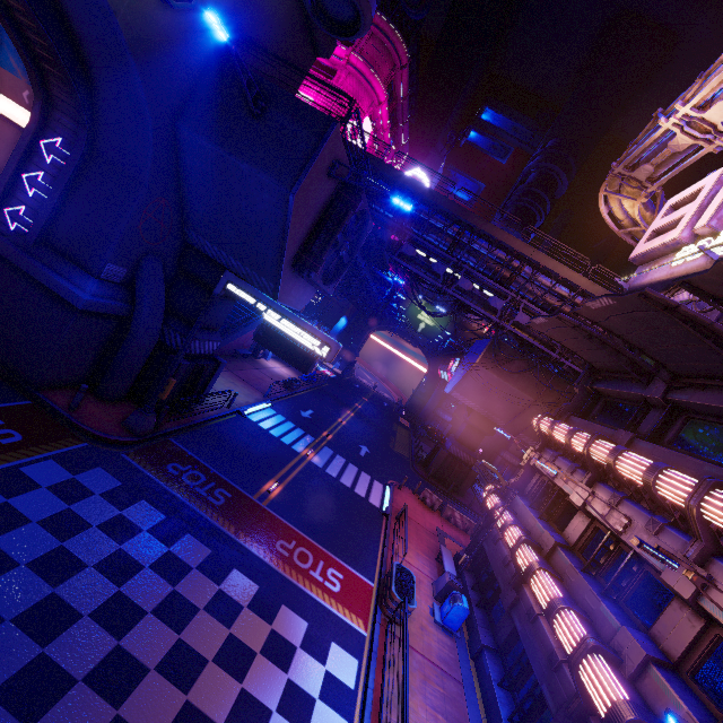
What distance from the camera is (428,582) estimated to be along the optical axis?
16609mm

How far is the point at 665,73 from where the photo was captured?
57.2 m

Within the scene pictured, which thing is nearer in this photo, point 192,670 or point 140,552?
point 192,670

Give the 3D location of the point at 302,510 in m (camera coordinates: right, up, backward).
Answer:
(-2.68, -6.72, -16.36)

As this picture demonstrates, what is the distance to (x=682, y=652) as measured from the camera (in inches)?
313

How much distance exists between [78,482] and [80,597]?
382 cm

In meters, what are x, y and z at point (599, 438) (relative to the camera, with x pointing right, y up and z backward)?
(8.60, -2.80, -13.07)

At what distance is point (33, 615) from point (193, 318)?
11801 mm

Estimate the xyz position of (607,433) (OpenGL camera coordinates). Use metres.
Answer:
(9.65, -2.82, -14.20)

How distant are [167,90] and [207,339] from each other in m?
9.85

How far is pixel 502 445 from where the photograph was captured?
62219 millimetres

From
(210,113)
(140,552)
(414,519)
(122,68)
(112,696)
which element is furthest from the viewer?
(414,519)

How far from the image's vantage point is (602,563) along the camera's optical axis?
11367 millimetres

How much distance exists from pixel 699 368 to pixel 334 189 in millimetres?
13595

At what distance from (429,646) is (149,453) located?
12.4 meters

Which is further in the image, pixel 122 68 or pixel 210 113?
pixel 210 113

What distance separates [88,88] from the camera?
11930mm

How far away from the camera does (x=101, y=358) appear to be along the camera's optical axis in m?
15.0

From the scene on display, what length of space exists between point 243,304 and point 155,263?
20050mm

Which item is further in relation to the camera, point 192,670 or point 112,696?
point 192,670

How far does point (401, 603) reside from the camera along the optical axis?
12469mm

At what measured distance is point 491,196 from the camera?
2744 inches

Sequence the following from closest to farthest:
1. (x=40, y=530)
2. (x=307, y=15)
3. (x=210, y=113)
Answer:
1. (x=40, y=530)
2. (x=210, y=113)
3. (x=307, y=15)
